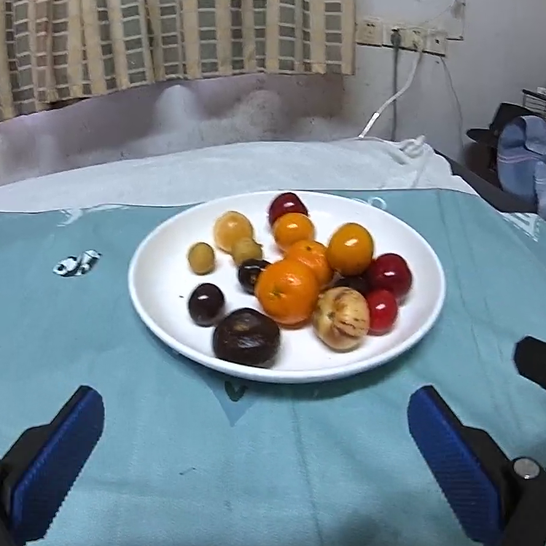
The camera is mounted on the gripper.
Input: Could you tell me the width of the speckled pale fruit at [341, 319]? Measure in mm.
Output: 39
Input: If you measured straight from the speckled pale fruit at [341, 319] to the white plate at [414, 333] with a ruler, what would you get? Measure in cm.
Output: 5.0
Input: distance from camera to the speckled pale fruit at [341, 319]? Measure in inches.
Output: 9.4
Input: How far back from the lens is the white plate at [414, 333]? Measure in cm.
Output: 22.8
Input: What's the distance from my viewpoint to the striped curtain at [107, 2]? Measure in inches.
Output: 26.1
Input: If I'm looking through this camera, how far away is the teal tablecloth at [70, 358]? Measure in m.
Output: 0.257
